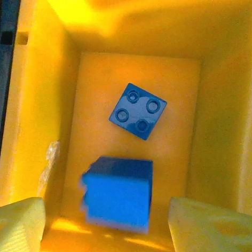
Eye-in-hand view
To center on the yellow bin at (209, 122), the arm must translate right.
From the end effector fingertips to the blurred blue lego at (118, 195) it is 1.2 inches.
The approach depth from the fingertips to the yellow bin at (209, 122) is about 2.0 inches.
The end-effector-frame vertical offset from the gripper line to the yellow bin at (209, 122) comes out to 0.7 inches up.
